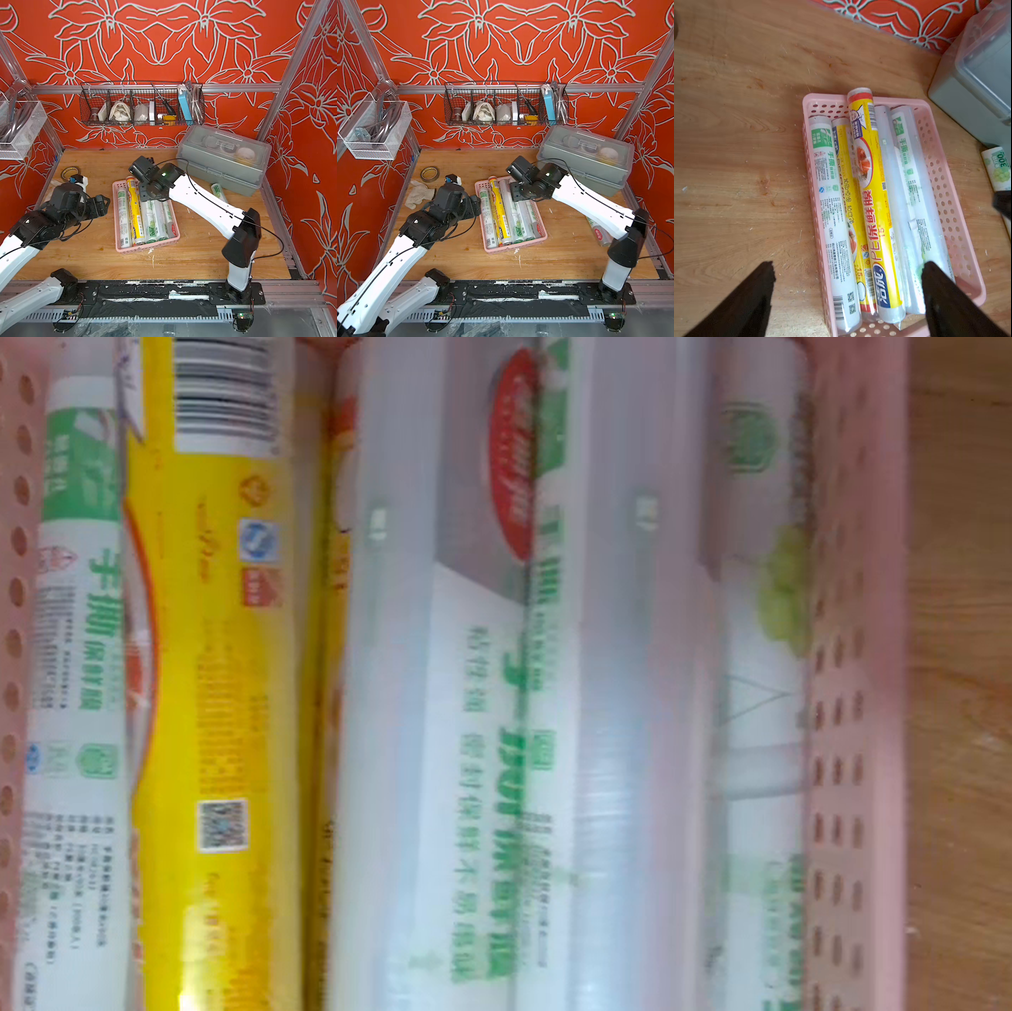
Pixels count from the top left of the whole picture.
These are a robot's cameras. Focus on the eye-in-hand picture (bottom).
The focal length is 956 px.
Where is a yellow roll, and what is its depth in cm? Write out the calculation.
Pixel: (208, 742)
Edges: (138, 849), (303, 844)
Size in pixels = √((303 − 138)² + (849 − 844)²) = 165 px
Real size ≈ 3.9 cm
Depth = focal length × real size / size in pixels = 956 × 3.9 / 165 = 22.6 cm
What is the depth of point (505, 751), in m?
0.241
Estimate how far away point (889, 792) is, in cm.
22.8
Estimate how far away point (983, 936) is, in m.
0.300
